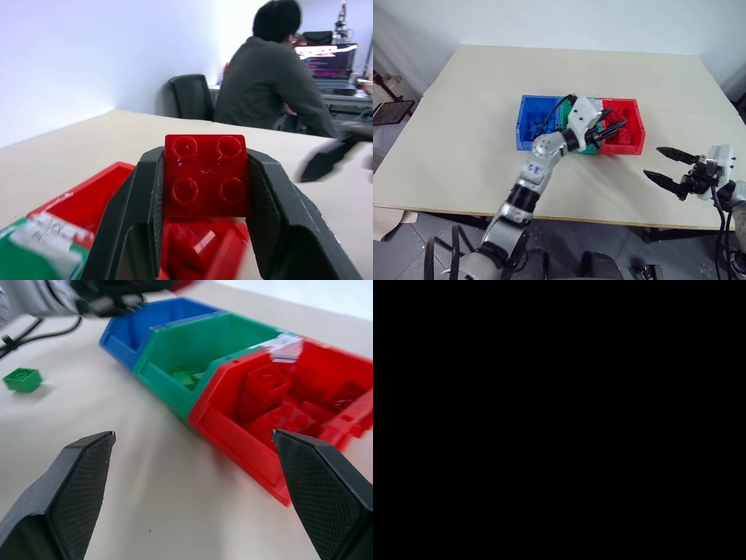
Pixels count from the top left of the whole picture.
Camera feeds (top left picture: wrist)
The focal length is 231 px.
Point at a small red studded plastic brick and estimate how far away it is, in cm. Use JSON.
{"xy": [205, 175], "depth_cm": 8.6}
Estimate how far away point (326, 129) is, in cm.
87.1
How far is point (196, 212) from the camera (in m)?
0.082
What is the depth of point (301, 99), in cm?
87.2
